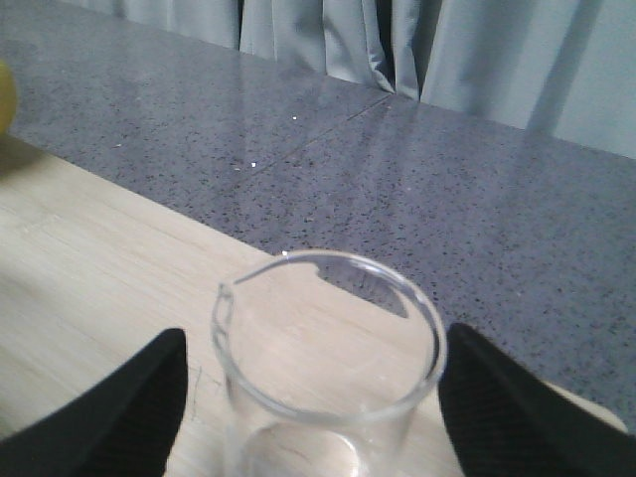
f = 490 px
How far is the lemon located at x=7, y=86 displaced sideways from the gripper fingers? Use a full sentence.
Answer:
Lining my fingers up with the lemon located at x=7, y=86 takes a sideways move of 15.4 centimeters left.
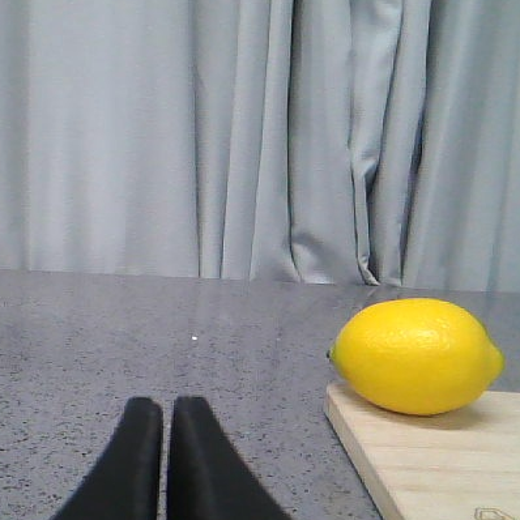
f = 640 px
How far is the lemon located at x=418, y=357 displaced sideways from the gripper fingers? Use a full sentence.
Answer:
Lining my fingers up with the lemon located at x=418, y=357 takes a sideways move of 13.8 centimeters right.
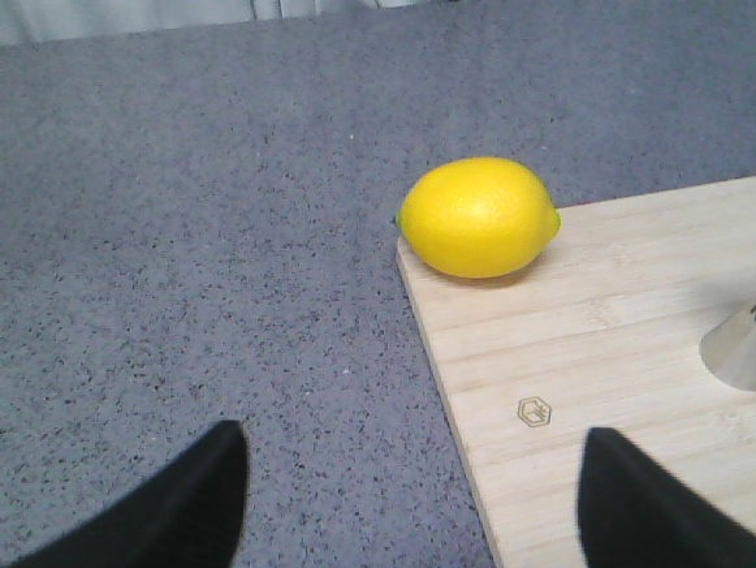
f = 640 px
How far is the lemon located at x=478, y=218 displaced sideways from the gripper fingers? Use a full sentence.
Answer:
Lining my fingers up with the lemon located at x=478, y=218 takes a sideways move of 3.5 centimeters right.
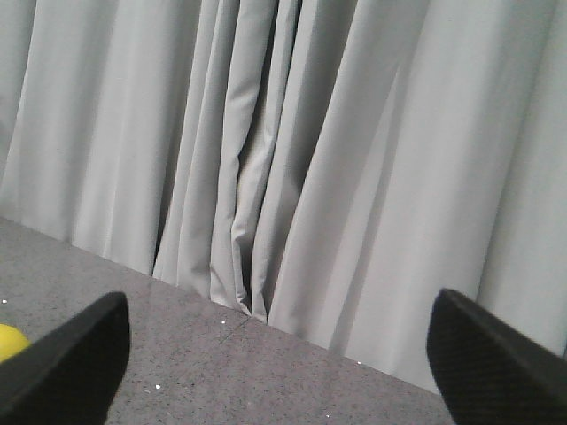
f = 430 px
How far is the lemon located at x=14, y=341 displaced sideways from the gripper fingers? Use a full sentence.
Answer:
Lining my fingers up with the lemon located at x=14, y=341 takes a sideways move of 24.3 centimeters left.
